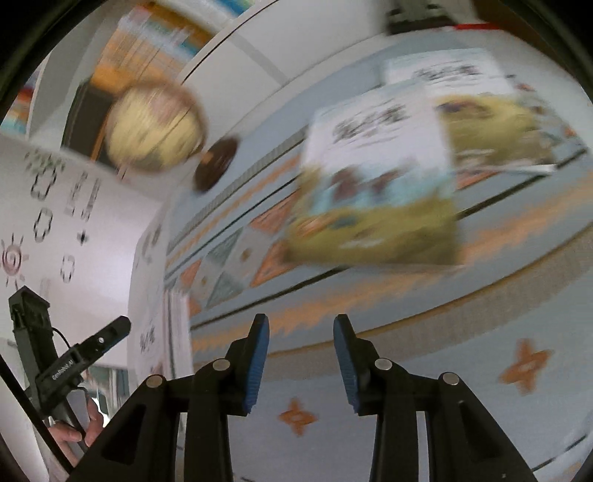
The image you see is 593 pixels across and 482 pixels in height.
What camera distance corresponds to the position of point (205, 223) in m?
0.38

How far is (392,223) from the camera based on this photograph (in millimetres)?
174

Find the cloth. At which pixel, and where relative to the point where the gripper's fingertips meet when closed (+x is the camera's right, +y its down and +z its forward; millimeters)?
(407,333), offset (79, 16, 20)

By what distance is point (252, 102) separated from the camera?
40.6cm

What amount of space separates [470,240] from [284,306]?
0.587ft

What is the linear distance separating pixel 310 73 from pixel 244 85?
0.455ft

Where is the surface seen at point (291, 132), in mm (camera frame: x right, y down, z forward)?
(-12, -194, 301)

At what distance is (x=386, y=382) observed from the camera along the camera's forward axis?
6.6 centimetres

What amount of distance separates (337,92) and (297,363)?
358 millimetres

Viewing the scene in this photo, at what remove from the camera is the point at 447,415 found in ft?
0.16

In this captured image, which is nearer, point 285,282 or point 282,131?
point 285,282

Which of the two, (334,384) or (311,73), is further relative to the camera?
(311,73)

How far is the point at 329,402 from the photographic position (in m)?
0.17

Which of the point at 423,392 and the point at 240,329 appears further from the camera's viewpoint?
the point at 240,329

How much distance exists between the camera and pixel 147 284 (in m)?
0.53

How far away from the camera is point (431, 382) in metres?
0.07

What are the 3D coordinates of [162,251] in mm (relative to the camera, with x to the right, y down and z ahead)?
(-336, -27, 492)

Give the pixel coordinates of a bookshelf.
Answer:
[155, 44]

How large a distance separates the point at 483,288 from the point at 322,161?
20.6 centimetres
